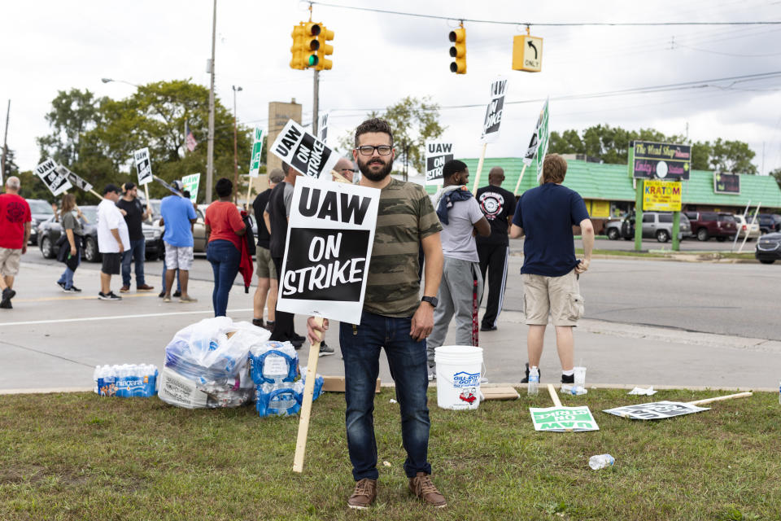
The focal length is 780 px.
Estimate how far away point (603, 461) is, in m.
4.55
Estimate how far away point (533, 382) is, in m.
6.39
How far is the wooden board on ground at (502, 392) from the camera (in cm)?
618.4
